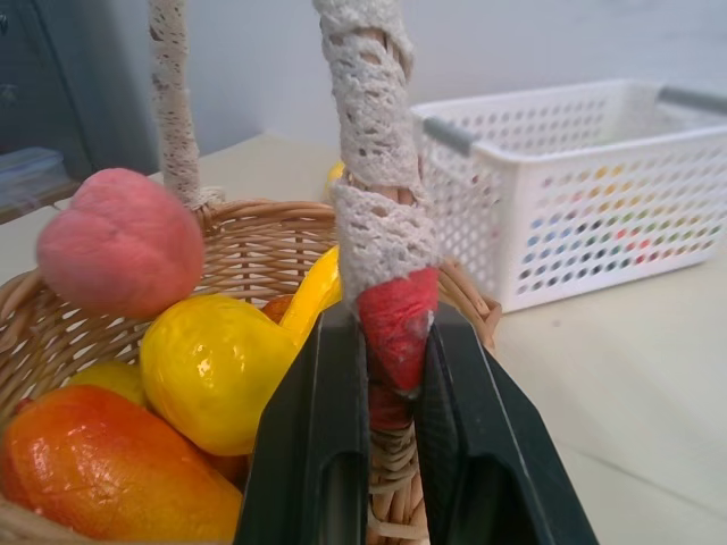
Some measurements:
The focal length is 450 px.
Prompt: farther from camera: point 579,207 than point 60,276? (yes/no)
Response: yes

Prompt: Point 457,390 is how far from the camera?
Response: 0.064 m

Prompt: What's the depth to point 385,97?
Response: 0.078 m

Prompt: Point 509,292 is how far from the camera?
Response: 0.322 m

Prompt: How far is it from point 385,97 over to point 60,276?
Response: 0.147 m

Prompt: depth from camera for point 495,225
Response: 0.303 m

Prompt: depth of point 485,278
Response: 0.337 m

